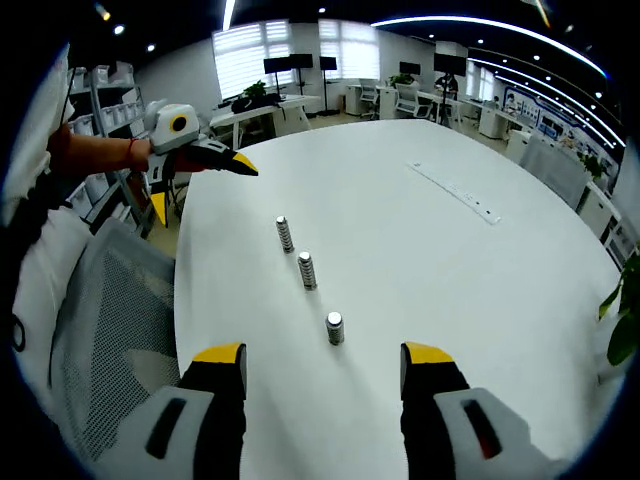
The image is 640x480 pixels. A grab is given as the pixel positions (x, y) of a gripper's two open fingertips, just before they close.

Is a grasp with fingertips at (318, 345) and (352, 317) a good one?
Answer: Yes

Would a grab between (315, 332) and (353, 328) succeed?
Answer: Yes

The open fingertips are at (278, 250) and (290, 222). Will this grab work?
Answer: Yes

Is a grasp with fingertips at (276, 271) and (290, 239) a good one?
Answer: No

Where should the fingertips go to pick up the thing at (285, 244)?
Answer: [[278, 246], [290, 225]]

